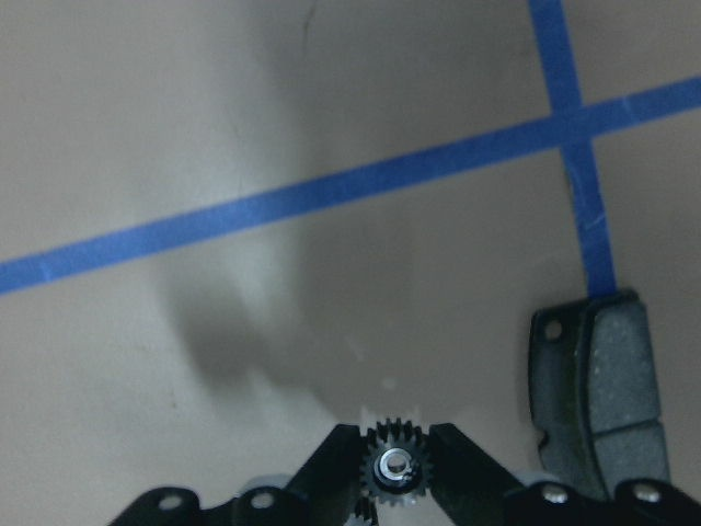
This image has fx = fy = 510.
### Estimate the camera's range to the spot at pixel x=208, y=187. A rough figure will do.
The depth is 0.16 m.

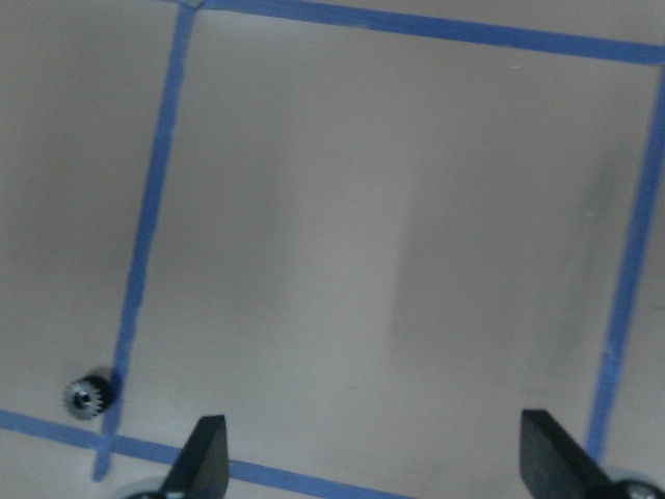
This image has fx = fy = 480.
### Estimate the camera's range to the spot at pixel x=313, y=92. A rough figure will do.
The depth is 0.27 m.

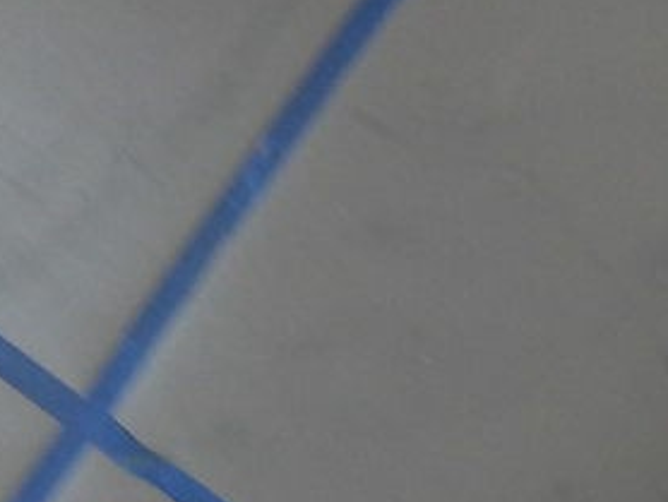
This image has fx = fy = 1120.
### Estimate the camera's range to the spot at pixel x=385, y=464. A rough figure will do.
The depth is 0.30 m.

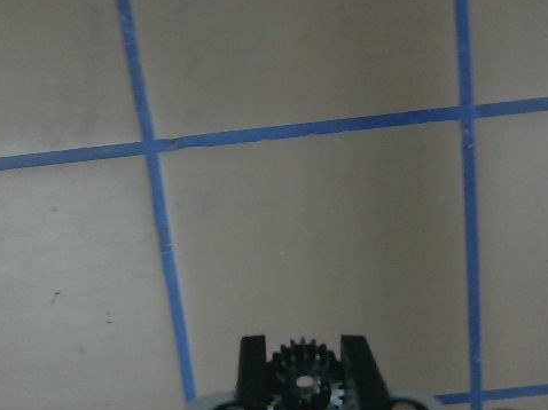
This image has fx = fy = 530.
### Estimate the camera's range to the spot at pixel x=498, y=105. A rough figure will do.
The depth is 0.40 m.

